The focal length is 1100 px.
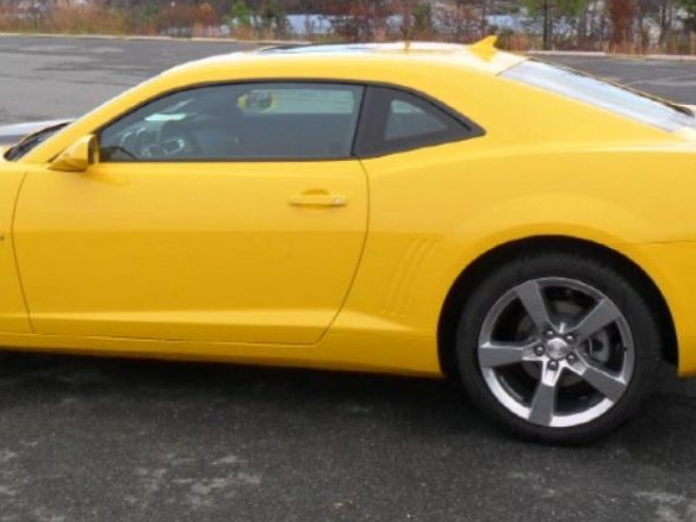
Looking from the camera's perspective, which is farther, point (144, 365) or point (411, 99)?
point (144, 365)

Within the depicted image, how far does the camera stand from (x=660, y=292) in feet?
12.8

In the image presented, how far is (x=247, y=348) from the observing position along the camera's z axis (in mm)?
4296

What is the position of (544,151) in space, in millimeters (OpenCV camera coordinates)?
(713, -397, 4028)

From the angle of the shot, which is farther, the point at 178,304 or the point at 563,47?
the point at 563,47

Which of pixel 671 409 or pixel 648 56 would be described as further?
pixel 648 56

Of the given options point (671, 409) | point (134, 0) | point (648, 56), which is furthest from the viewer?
point (134, 0)

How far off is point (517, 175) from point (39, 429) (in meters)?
2.10

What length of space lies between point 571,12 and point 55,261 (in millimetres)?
22328

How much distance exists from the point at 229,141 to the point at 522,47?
21900 millimetres

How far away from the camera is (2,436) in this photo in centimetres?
425

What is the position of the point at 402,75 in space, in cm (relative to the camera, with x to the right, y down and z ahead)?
(21, -72, 429)

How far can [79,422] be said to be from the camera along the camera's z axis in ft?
14.4

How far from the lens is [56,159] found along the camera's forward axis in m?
4.43

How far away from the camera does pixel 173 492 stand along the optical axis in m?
3.77

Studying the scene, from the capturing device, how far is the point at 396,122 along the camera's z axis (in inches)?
166

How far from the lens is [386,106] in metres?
4.25

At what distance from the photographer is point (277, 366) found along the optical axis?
4560mm

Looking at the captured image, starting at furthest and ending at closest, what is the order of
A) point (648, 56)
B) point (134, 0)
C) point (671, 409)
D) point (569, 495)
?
1. point (134, 0)
2. point (648, 56)
3. point (671, 409)
4. point (569, 495)

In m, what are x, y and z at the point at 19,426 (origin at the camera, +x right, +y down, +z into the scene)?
(-1.31, 0.66, 4.35)

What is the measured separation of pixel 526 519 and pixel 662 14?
29.1 metres

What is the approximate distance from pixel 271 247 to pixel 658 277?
4.62 feet

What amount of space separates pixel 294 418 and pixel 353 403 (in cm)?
28
